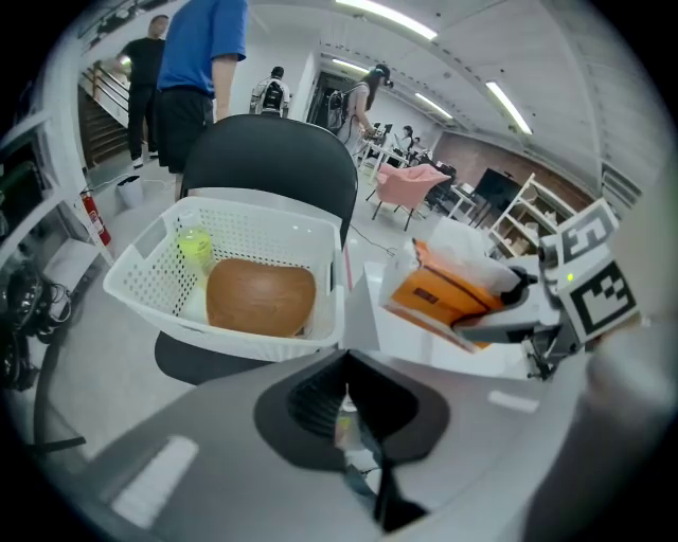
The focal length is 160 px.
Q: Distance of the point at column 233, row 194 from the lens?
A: 32.0 centimeters.
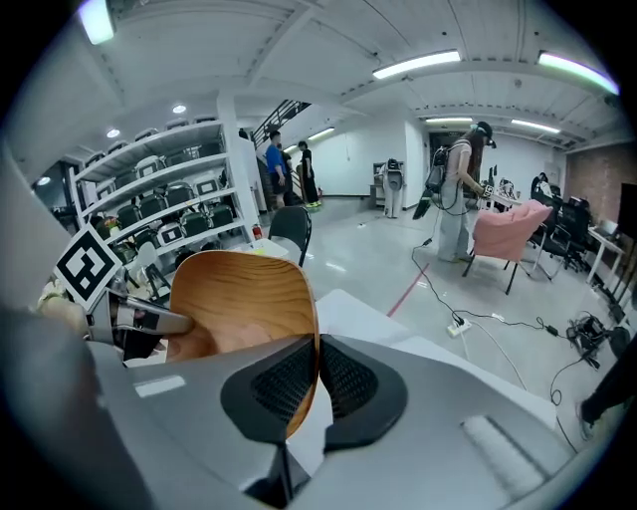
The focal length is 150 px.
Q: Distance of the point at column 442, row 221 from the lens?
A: 132.2 centimeters.
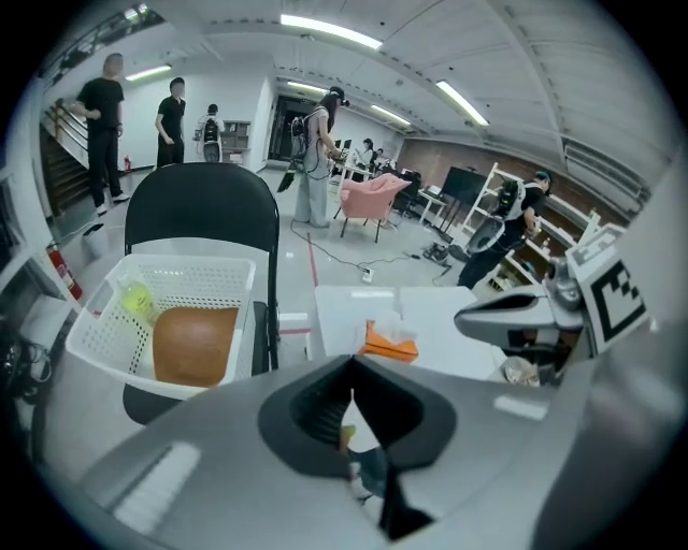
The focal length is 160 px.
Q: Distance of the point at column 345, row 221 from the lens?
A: 190.4 centimeters.
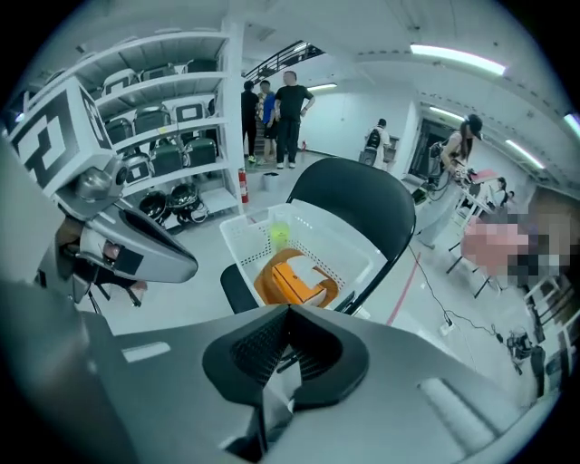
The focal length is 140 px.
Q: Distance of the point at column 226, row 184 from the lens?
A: 177.1 centimeters.
